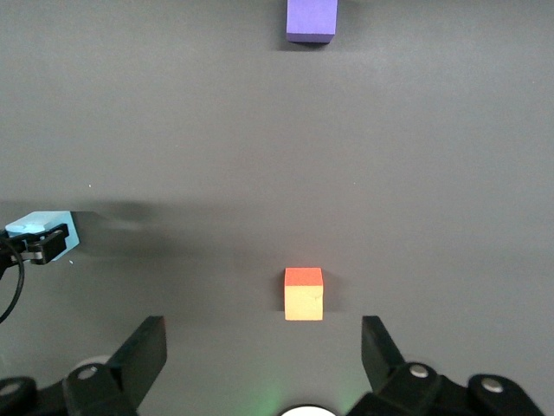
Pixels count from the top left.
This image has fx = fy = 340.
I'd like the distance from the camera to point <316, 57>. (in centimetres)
about 47.5 cm
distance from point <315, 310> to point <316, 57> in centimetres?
about 37.9 cm
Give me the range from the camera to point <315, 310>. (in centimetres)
about 52.7 cm
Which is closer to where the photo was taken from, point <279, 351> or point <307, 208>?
point <307, 208>
